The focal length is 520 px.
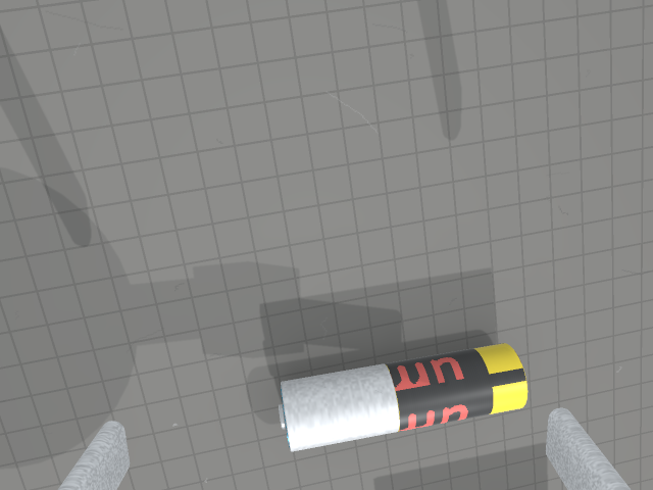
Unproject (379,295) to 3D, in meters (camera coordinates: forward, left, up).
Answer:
(0.147, -0.015, -0.014)

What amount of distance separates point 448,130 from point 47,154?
10.1 centimetres

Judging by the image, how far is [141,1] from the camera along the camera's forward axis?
0.398 feet

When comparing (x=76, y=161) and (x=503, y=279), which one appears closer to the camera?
(x=76, y=161)

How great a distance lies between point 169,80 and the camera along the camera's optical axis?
126mm

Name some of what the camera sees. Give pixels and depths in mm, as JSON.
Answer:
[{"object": "battery", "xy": [401, 395], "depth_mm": 136}]

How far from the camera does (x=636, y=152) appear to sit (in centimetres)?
14.8

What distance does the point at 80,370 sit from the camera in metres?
0.14

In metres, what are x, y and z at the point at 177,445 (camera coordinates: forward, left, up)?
(0.149, 0.043, -0.057)

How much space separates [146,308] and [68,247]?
2.5cm

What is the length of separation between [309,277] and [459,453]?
76 millimetres

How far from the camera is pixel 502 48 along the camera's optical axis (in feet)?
0.45

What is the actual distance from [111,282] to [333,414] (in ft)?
0.22

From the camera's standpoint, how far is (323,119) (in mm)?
134

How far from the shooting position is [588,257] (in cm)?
15.4

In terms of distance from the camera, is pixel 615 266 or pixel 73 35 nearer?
pixel 73 35

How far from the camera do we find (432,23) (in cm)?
13.2
